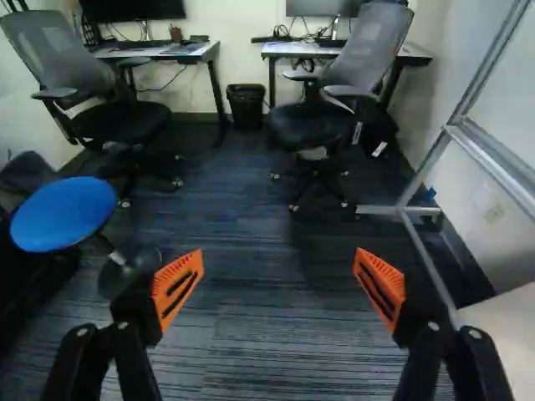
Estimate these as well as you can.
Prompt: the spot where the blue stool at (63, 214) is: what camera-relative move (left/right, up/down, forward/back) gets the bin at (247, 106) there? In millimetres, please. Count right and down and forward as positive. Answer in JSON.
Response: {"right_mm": -435, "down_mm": 1027, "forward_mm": -1299}

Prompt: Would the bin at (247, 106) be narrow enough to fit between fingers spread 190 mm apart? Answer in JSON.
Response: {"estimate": false}

